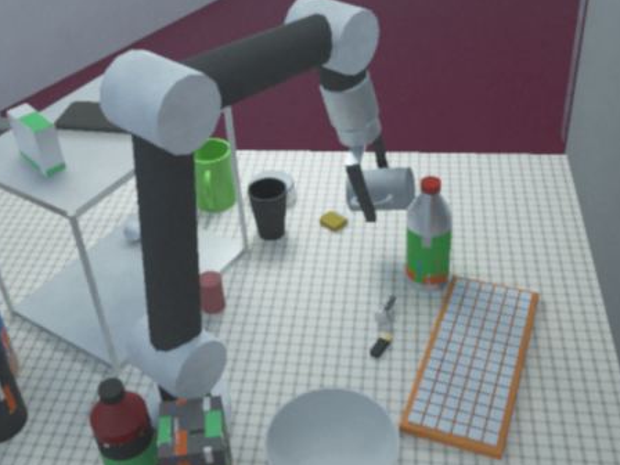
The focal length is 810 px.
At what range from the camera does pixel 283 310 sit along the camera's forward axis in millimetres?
1238

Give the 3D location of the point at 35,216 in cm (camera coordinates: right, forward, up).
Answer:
(-50.5, 146.3, 2.9)

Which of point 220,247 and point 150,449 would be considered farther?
point 220,247

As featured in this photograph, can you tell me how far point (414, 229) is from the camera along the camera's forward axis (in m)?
1.187

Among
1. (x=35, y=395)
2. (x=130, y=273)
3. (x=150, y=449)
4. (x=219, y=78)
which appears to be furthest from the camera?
(x=130, y=273)

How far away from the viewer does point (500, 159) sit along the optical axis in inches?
59.76

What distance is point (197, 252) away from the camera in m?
0.925

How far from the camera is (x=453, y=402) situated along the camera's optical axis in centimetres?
106.7

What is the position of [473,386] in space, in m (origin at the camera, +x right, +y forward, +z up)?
(0.216, 1.084, -0.203)

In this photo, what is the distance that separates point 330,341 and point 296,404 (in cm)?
15.8

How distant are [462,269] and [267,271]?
0.310 meters

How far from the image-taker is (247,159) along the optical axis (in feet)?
5.145

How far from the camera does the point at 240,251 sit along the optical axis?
52.52 inches

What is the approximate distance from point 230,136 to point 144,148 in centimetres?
38.5

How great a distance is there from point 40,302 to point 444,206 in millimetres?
643

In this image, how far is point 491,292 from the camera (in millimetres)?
1224

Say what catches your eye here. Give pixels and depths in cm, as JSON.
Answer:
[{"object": "cylinder", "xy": [212, 292], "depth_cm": 121.1}, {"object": "bowl", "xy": [331, 444], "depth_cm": 104.0}, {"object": "cup", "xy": [269, 209], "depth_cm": 131.8}, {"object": "box", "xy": [195, 458], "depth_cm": 90.0}]

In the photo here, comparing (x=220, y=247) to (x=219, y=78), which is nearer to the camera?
(x=219, y=78)
